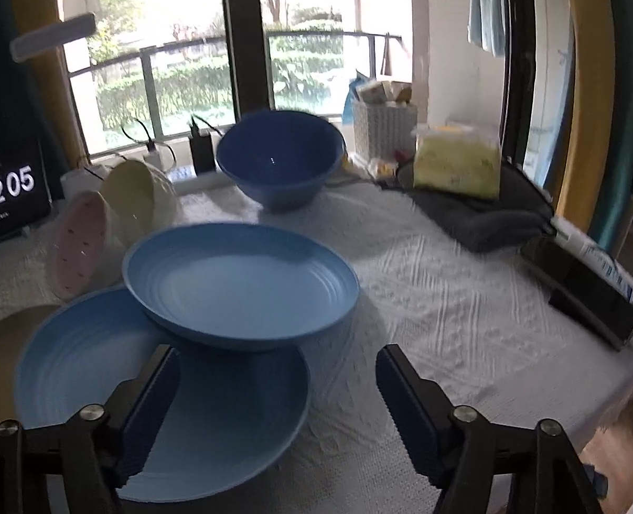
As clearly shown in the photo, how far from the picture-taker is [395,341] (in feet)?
0.797

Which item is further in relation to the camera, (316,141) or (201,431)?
(316,141)

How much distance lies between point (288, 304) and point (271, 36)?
81.02 inches

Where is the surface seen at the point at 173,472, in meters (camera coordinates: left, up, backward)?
(0.075, -0.121, -0.137)

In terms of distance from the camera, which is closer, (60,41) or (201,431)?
(201,431)

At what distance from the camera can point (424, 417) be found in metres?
0.075

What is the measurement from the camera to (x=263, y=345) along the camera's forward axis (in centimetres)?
19.0

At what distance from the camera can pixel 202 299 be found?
0.840 feet

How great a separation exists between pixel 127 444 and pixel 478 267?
33.6cm

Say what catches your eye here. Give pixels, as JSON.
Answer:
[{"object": "black box", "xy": [581, 286]}]

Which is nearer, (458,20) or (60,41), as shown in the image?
(60,41)

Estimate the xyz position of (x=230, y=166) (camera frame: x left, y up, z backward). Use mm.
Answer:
(110, 118, -399)

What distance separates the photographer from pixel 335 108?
213.8 cm

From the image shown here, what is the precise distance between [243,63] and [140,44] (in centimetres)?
149.3

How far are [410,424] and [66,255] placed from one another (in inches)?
15.25

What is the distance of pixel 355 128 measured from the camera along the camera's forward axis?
0.572 m

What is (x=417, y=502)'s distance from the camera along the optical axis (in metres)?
0.141

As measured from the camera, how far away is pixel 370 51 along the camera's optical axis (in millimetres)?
1942
